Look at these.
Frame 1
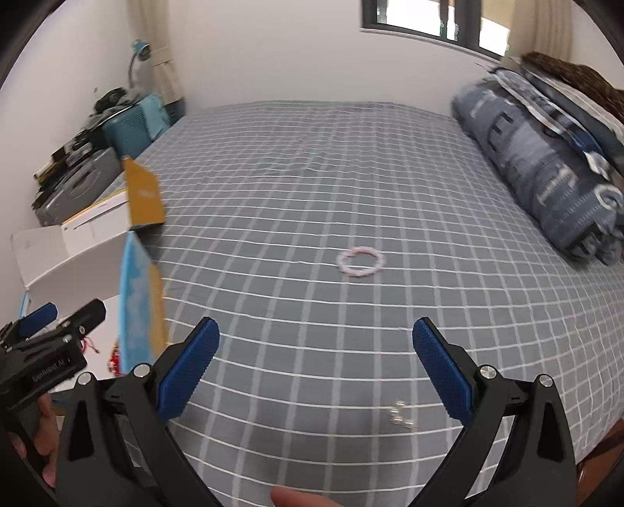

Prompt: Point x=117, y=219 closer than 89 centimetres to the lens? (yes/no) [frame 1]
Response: yes

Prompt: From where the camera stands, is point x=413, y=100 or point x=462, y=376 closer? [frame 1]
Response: point x=462, y=376

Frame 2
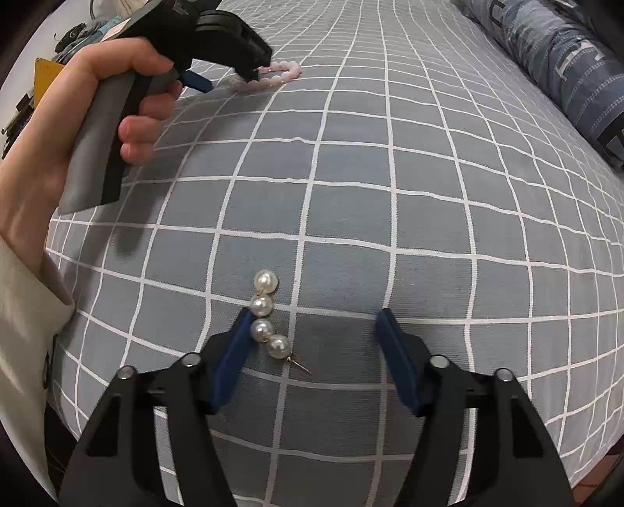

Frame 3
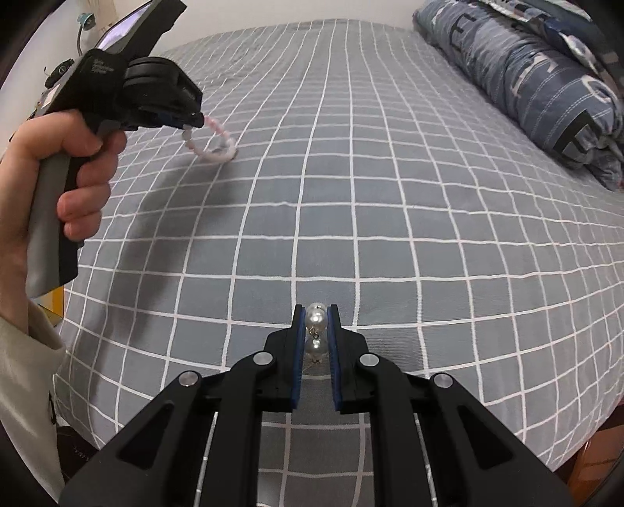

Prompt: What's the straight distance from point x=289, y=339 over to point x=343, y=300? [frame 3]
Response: approximately 9.3 centimetres

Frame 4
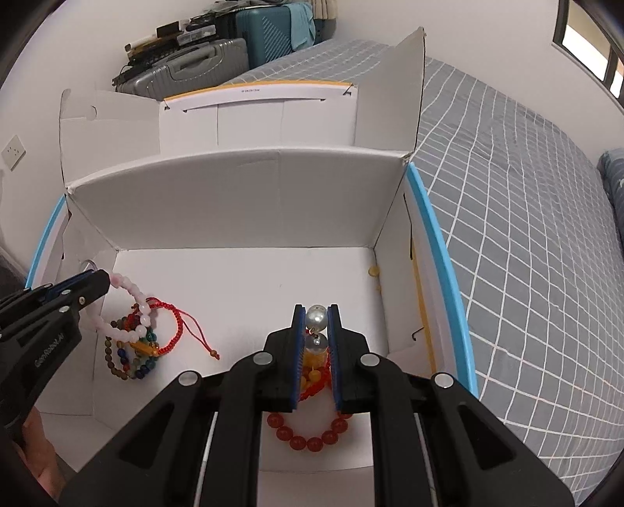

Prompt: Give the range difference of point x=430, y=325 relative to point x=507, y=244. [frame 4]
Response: approximately -15.0 centimetres

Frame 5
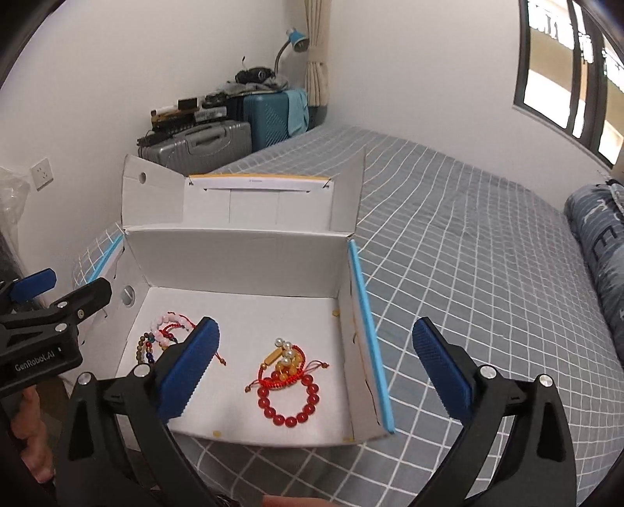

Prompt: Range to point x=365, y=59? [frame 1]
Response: approximately 80.2 centimetres

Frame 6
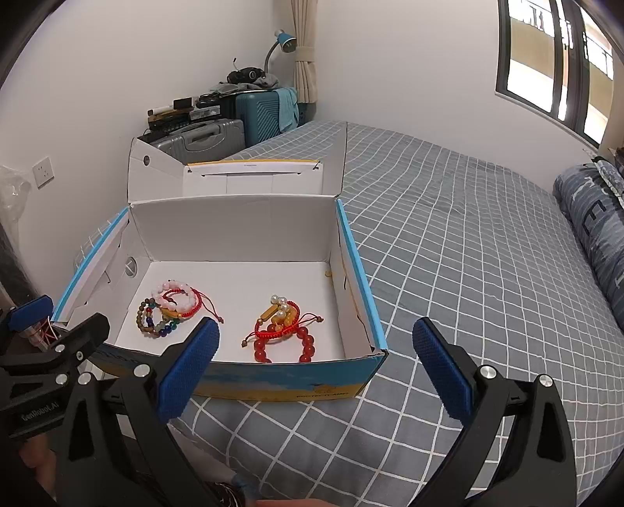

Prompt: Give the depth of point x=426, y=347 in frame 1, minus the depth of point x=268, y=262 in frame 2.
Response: -3.2 centimetres

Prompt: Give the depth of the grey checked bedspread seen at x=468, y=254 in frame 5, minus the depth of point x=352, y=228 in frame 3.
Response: 31.2 centimetres

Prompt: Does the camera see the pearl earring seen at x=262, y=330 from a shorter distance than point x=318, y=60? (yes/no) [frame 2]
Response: yes

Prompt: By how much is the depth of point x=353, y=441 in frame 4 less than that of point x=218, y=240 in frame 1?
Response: 28.2 centimetres

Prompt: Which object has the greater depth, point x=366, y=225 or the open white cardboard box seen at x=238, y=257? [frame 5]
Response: point x=366, y=225

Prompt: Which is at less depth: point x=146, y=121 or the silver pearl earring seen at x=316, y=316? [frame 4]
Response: the silver pearl earring seen at x=316, y=316

